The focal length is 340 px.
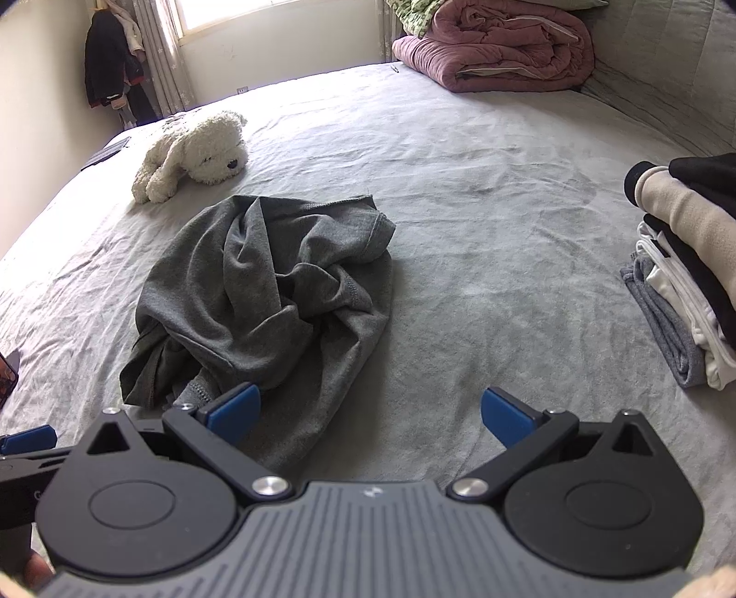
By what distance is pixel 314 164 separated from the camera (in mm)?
508

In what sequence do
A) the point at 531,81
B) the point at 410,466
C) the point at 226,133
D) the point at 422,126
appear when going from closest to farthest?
the point at 410,466, the point at 226,133, the point at 422,126, the point at 531,81

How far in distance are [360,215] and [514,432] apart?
24.9 centimetres

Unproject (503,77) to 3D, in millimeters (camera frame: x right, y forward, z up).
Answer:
(362, 726, 617)

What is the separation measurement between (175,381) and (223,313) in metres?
0.074

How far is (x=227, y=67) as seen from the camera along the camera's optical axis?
185.5 cm

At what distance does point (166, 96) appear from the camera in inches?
70.66

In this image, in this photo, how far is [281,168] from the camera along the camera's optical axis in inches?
20.43

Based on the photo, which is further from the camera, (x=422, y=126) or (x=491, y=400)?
(x=422, y=126)

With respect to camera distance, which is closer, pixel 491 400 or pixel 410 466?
pixel 491 400

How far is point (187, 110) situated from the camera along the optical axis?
1922mm

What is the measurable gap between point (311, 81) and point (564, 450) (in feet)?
4.519

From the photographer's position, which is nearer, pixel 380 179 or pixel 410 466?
pixel 410 466

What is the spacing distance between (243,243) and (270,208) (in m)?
0.050

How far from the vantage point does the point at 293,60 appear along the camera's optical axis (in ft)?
6.239

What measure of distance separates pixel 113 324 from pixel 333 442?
0.300 metres

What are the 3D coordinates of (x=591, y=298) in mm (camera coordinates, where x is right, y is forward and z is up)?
(196, 258, 6)

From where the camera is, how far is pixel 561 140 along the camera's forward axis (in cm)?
48.9

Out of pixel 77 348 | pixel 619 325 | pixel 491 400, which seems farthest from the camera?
pixel 77 348

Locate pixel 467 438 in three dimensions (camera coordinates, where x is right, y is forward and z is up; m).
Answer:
(0.062, 0.201, -0.085)

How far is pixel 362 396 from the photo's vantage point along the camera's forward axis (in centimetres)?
23.3

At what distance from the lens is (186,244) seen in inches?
10.19

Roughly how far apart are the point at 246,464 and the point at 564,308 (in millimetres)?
271
